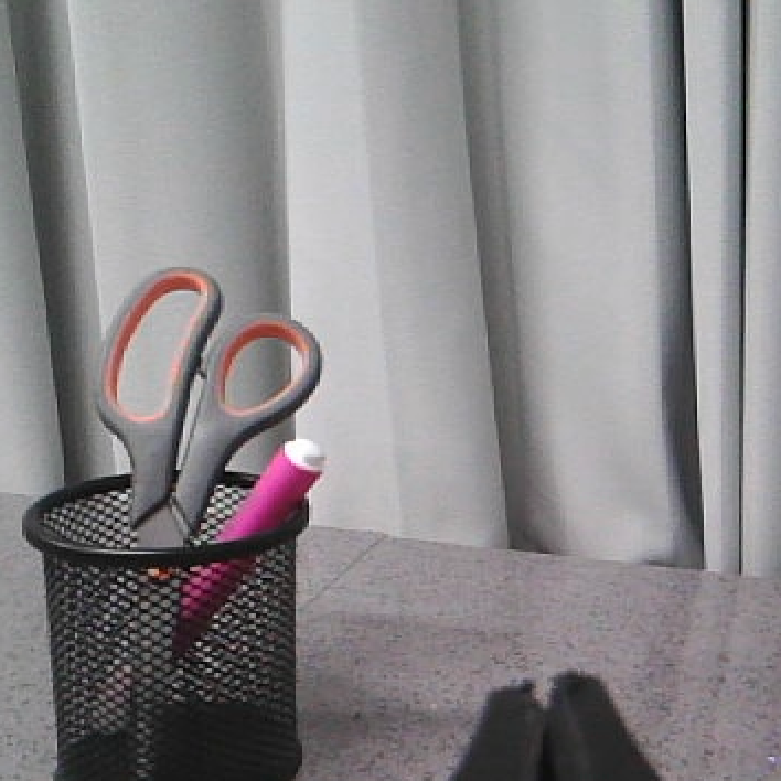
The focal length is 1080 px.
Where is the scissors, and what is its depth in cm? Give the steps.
Position in the image: (168, 504)
Edges: (107, 339), (236, 449)
Size in pixels = sqrt((236 - 107)**2 + (449 - 339)**2) = 170 px
Physical size ~ 6.6 cm
Depth = focal length * physical size / size in pixels = 1080 * 6.6 / 170 = 41.9 cm
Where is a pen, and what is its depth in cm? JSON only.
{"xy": [294, 468], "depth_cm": 36.1}
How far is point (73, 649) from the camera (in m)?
0.352
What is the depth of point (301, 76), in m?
0.590
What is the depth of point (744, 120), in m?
0.548
